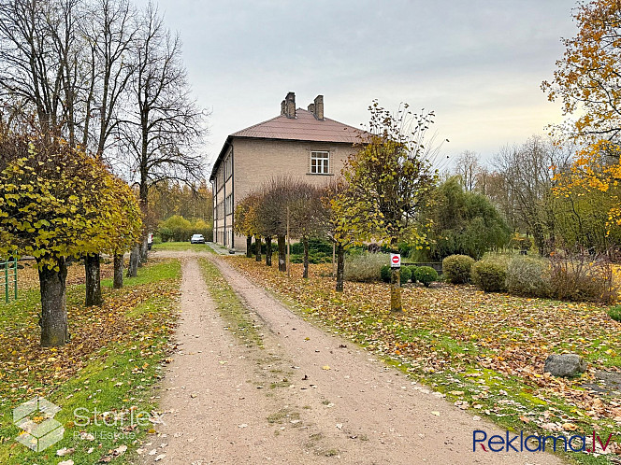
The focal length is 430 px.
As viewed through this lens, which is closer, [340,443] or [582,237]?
[340,443]

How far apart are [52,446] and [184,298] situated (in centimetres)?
933

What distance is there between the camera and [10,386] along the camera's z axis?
19.6ft

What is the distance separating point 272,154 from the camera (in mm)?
35992

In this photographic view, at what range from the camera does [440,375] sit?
598 centimetres

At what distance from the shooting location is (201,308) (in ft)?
37.7

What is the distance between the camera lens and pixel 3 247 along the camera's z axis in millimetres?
6630

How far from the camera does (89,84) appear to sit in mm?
21365

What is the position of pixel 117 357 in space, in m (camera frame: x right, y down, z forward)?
(-3.17, 2.05, 6.99)

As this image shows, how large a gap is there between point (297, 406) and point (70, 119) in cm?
1876

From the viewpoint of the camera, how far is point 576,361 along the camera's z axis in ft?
19.3

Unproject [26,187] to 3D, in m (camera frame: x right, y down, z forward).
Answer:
(-4.33, -0.69, 6.49)

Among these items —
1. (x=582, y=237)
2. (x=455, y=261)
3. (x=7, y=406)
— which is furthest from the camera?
(x=582, y=237)

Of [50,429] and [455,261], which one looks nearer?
[50,429]

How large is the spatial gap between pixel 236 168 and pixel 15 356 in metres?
28.7

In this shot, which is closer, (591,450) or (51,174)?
(591,450)

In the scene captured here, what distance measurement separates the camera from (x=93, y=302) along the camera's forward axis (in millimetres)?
12182

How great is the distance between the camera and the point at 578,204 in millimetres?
22735

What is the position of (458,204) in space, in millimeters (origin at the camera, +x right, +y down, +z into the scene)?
(8995, -1734, 25879)

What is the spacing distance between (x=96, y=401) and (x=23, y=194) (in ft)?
11.1

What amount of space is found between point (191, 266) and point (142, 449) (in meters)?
21.4

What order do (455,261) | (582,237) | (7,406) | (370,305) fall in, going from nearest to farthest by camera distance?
1. (7,406)
2. (370,305)
3. (455,261)
4. (582,237)

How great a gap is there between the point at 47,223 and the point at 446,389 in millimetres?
6392
